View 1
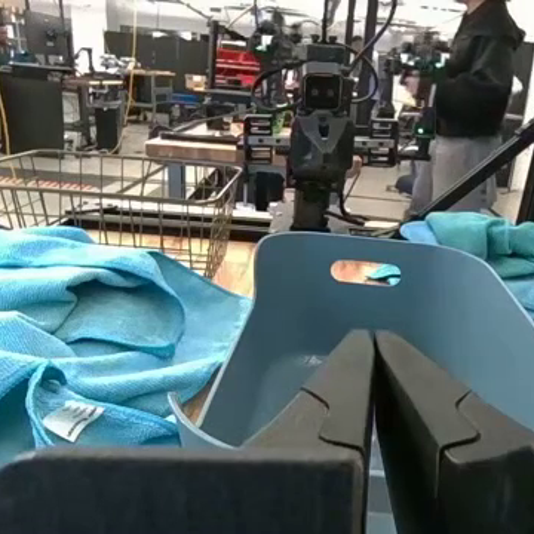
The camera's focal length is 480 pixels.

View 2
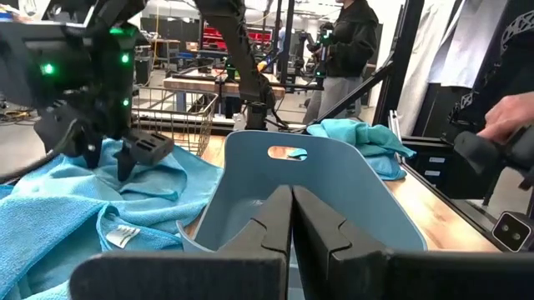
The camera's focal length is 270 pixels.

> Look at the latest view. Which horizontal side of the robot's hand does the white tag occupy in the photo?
left
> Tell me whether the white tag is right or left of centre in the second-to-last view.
left
